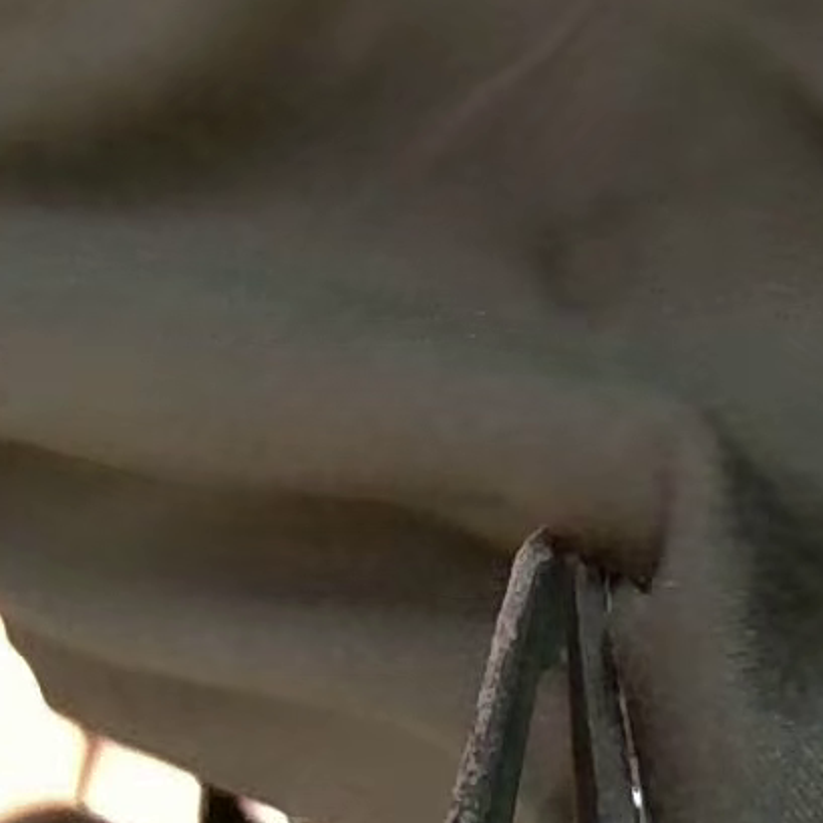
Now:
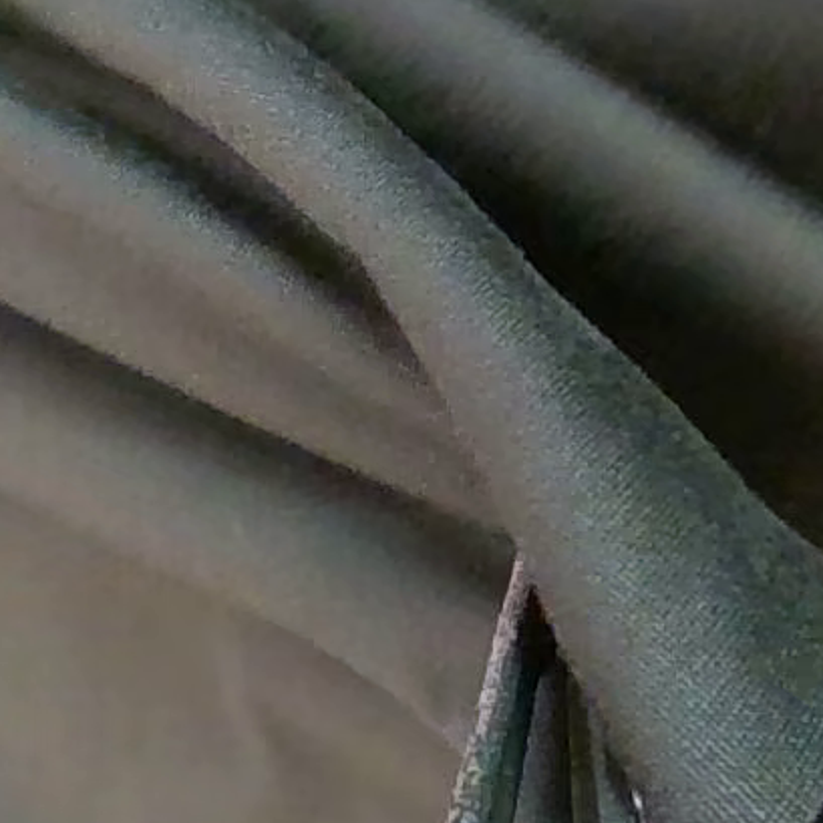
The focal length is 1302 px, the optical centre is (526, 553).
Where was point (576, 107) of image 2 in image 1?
out of view
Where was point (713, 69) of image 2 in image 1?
out of view
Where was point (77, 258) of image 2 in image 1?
out of view
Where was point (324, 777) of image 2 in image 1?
out of view
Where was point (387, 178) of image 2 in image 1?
out of view
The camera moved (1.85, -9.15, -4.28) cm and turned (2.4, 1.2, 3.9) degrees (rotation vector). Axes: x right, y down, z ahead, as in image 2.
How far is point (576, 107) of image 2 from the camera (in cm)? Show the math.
Match in image 1: out of view, so can't triangulate
Depth by eye ≈ 15.4 cm
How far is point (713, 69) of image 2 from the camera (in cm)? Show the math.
Match in image 1: out of view, so can't triangulate
Depth by eye ≈ 15.0 cm
